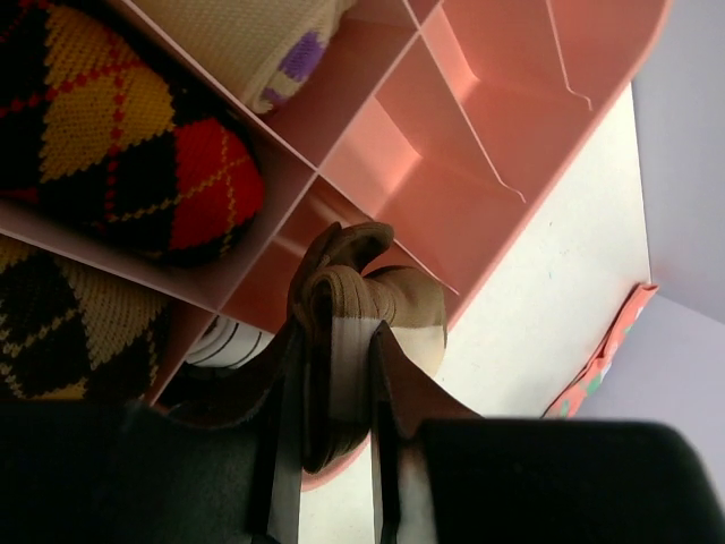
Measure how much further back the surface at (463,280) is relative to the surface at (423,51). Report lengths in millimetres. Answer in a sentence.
The surface at (463,280) is 71mm farther back.
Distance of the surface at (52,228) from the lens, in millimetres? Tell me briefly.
Depth: 117mm.
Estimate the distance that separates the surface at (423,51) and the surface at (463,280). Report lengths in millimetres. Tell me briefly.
Approximately 114mm.
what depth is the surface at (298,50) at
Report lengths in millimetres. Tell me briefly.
Maybe 122mm.
